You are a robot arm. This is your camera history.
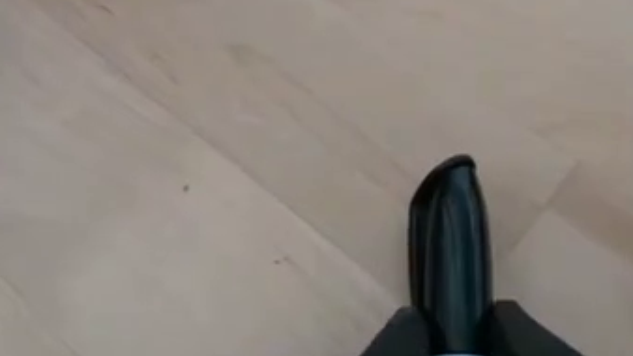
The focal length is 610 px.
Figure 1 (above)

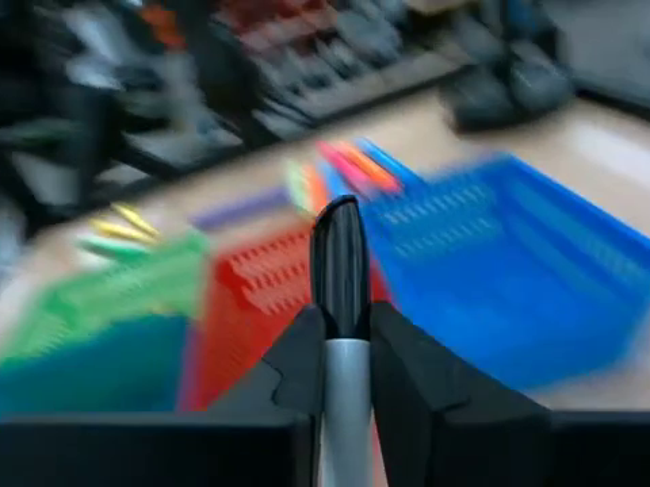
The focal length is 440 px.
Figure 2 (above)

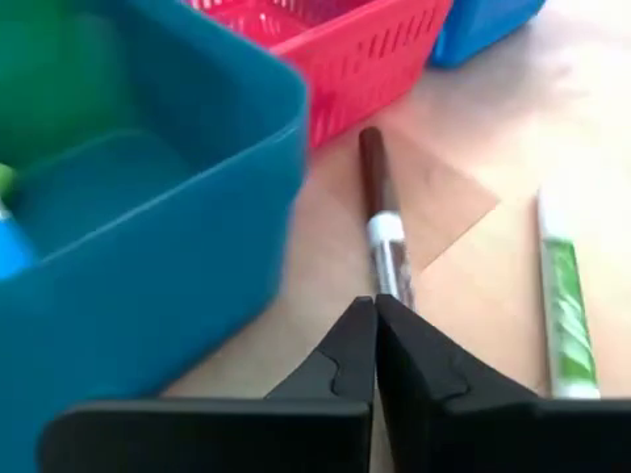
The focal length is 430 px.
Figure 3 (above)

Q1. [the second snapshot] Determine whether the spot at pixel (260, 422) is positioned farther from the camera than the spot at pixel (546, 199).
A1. no

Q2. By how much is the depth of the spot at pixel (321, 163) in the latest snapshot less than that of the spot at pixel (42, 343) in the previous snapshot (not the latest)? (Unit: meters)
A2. 0.147 m

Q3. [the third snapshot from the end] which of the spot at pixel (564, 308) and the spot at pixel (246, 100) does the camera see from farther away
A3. the spot at pixel (246, 100)

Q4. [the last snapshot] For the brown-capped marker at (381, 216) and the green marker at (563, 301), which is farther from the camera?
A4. the brown-capped marker

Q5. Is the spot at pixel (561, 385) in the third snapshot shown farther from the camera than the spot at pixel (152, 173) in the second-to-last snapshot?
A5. no

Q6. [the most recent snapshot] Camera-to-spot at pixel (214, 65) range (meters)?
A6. 0.117 m

